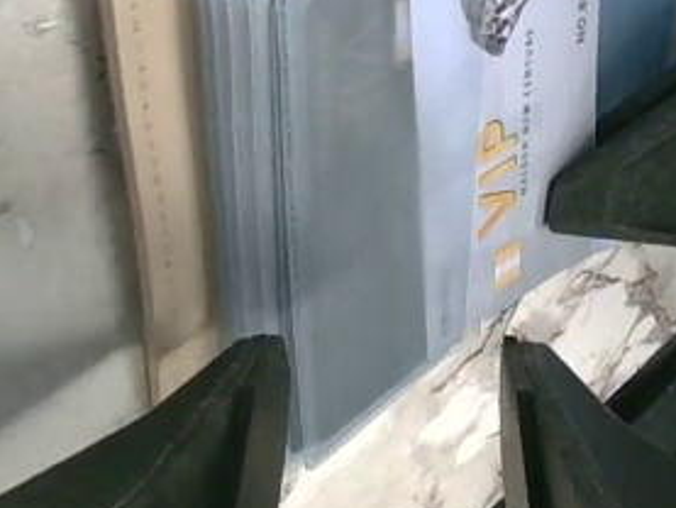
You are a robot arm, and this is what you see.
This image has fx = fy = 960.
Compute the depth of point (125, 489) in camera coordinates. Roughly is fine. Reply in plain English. The depth is 0.09 m.
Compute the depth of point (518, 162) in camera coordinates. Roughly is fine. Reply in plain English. The depth is 0.20 m.
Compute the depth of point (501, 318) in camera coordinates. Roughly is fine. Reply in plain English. The depth is 0.24 m.
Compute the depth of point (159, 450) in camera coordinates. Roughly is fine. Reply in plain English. The depth is 0.10 m.
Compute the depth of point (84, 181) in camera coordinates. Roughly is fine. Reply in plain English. The depth is 0.14 m.
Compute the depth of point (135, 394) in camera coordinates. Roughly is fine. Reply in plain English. The depth is 0.17 m.
